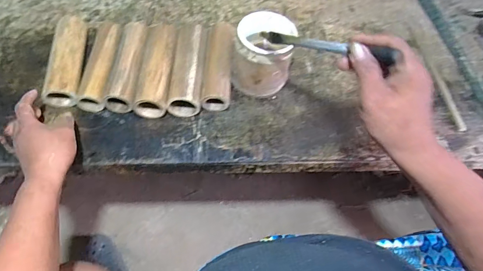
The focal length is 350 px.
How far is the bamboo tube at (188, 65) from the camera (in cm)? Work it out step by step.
Edges: (189, 25), (183, 117)
True size ~ 16.8 cm
Size in pixels = sqrt((189 - 183)**2 + (117 - 25)**2) = 92 px
Distance from the camera = focal length * true size / size in pixels = 350 * 16.8 / 92 = 63.9 cm
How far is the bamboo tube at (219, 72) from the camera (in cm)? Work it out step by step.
Edges: (219, 23), (215, 111)
True size ~ 16.4 cm
Size in pixels = sqrt((219 - 215)**2 + (111 - 23)**2) = 88 px
Distance from the camera = focal length * true size / size in pixels = 350 * 16.4 / 88 = 65.2 cm
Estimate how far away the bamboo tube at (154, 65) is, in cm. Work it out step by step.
Edges: (162, 24), (148, 119)
True size ~ 17.6 cm
Size in pixels = sqrt((162 - 148)**2 + (119 - 24)**2) = 96 px
Distance from the camera = focal length * true size / size in pixels = 350 * 17.6 / 96 = 64.2 cm
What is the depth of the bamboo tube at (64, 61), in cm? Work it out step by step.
Edges: (74, 15), (57, 108)
True size ~ 17.6 cm
Size in pixels = sqrt((74 - 57)**2 + (108 - 15)**2) = 95 px
Distance from the camera = focal length * true size / size in pixels = 350 * 17.6 / 95 = 64.8 cm
